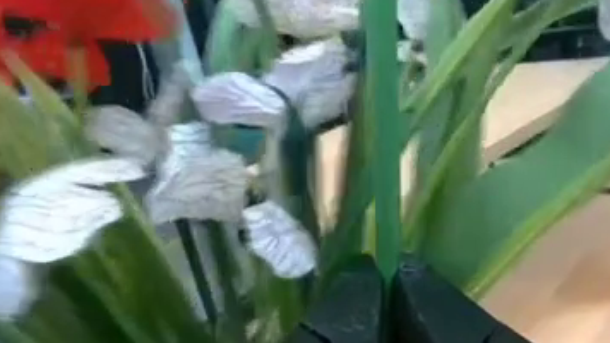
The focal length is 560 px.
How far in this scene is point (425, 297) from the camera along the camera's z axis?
0.266ft

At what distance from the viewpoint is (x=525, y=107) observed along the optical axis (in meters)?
0.451

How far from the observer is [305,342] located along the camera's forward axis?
6.7 cm

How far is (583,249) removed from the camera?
49.6 centimetres

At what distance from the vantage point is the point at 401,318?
0.277 ft

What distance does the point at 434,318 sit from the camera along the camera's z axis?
0.244 ft

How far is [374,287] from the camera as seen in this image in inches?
3.33
